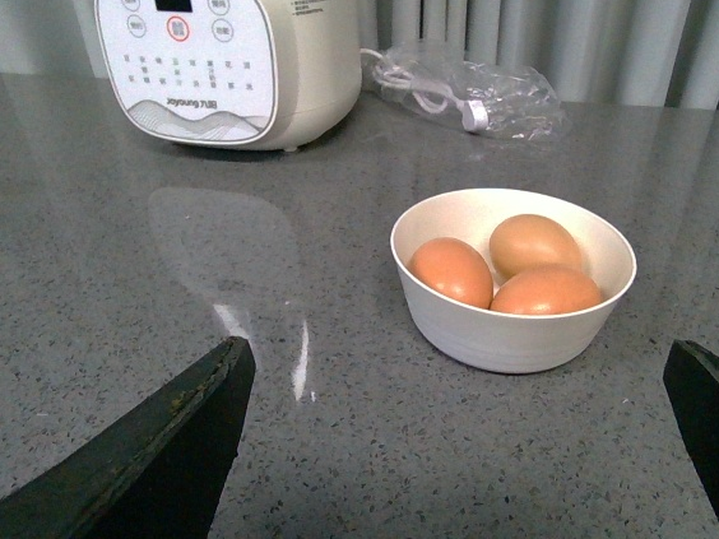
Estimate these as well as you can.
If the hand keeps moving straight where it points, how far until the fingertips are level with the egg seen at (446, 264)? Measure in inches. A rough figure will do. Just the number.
5
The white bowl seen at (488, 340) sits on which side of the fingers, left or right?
right
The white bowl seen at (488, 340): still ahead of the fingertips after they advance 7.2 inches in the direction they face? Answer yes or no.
no
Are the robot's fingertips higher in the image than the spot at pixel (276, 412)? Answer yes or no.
yes
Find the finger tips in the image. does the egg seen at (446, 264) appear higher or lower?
higher
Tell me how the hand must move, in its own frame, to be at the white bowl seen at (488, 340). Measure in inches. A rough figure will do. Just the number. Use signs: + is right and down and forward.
1, 3, 4
